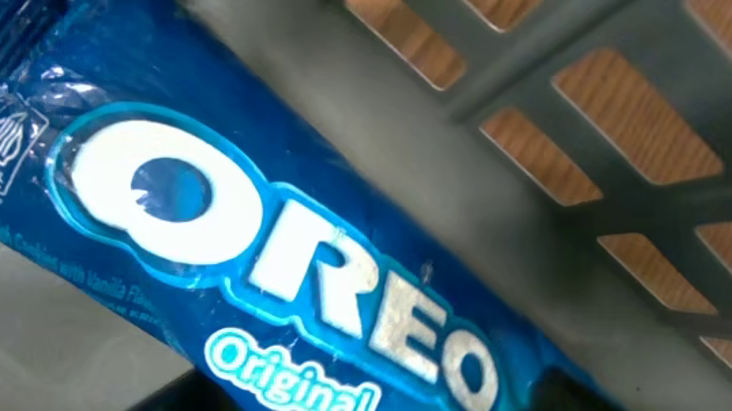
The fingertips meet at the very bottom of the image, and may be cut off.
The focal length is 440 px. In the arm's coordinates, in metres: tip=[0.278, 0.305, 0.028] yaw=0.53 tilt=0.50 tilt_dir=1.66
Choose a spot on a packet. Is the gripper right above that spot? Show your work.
Packet: at (128, 159)
Where the gripper would land: (367, 391)
Error right in the image ≈ -0.043 m
Error up in the image ≈ 0.046 m
Image right, in the arm's axes = (cos(yaw), sin(yaw)) = (cos(0.53), sin(0.53)) = (0.863, 0.506)
Image up, in the arm's axes = (-sin(yaw), cos(yaw)) = (-0.506, 0.863)
Move = error right × image right + error up × image up = -0.043 × (0.863, 0.506) + 0.046 × (-0.506, 0.863) = (-0.060, 0.018) m
New position = tip + move = (0.278, 0.305) + (-0.060, 0.018) = (0.218, 0.323) m
Length of the move = √((-0.060)² + 0.018²) = 0.063 m
Lined up (within 0.02 m)? 0.063 ≥ 0.02, so no
